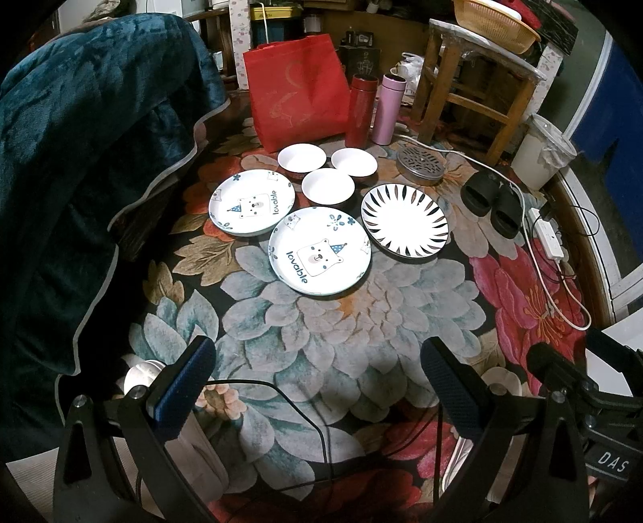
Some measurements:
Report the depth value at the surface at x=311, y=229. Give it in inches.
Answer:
19.3 inches
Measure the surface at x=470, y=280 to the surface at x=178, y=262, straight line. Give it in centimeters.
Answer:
61.7 centimeters
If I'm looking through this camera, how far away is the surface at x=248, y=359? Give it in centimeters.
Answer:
37.7 centimeters
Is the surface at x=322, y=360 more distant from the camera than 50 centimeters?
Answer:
no
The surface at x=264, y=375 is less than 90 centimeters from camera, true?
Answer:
yes
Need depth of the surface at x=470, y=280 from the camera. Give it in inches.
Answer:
18.2 inches
